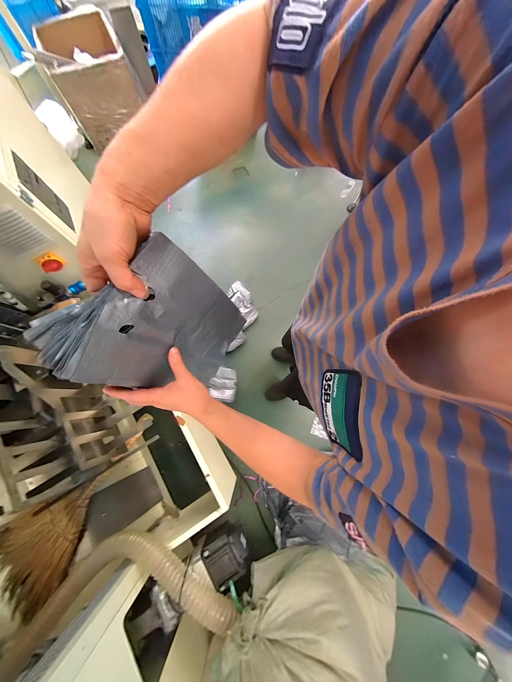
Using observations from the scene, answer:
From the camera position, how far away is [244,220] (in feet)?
5.316

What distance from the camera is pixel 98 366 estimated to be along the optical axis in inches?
9.40

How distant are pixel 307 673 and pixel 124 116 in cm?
265.2

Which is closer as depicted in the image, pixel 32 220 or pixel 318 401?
pixel 318 401

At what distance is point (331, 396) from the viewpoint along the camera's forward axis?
28.5cm

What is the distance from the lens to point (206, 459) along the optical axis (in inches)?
32.64

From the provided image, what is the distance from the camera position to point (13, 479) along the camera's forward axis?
595mm

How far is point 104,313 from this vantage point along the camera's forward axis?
23.0cm

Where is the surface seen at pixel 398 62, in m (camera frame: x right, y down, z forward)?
(0.090, -0.175, 0.138)

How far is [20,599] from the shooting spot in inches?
29.33

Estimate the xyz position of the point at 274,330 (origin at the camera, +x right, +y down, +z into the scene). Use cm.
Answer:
(11.5, -6.6, 136.2)

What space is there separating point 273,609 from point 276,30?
1088 mm

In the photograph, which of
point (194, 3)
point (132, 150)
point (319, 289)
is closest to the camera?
point (132, 150)

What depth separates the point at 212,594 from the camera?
0.632m

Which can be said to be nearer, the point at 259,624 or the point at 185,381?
the point at 185,381

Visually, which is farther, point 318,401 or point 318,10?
point 318,401

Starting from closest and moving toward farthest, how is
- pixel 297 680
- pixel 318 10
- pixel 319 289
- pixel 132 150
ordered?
1. pixel 318 10
2. pixel 132 150
3. pixel 319 289
4. pixel 297 680

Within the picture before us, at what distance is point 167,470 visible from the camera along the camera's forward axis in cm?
109.4

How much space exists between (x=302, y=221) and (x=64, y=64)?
1570mm

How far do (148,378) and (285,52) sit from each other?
374mm

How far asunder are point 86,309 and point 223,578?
2.823ft

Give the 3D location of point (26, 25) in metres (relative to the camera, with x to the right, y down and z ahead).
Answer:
(-1.531, -2.105, 1.465)

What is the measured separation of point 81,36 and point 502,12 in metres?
2.293
